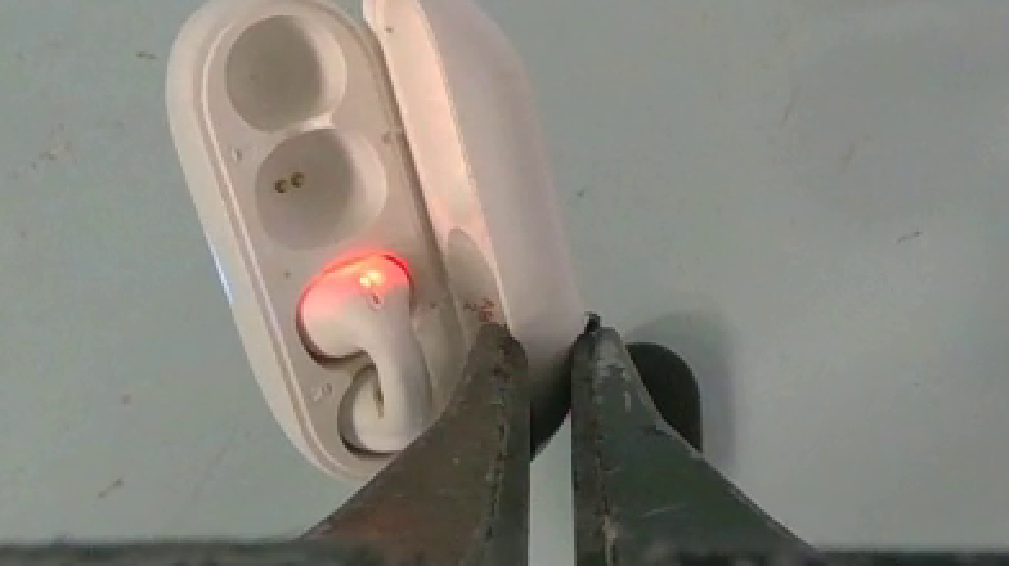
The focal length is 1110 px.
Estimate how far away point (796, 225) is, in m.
0.39
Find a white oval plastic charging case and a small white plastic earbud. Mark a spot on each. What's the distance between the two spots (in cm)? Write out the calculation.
White oval plastic charging case: pixel (356, 137), depth ≈ 14.0 cm
Small white plastic earbud: pixel (356, 304), depth ≈ 13.7 cm
Gap across the image ≈ 2.1 cm
Depth gap = 14.0 - 13.7 = 0.3 cm
Straight-line distance = √(gap across the image² + depth gap²) = √(2.1² + 0.3²) = 2.1 cm
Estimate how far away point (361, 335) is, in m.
0.14
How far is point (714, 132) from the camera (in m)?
0.38
